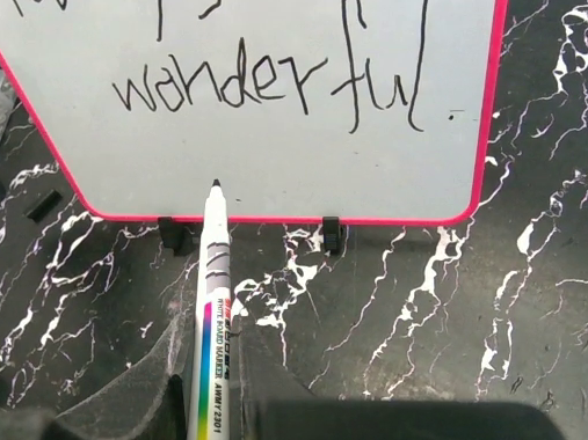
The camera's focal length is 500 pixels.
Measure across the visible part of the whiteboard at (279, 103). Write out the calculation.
Physical size ≈ 34.7 cm
Endpoints: (26, 103), (491, 103)
Apparent size = 491 − 26 = 465 px
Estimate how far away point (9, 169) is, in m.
0.590
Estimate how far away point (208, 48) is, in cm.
33.1
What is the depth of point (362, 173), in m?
0.367
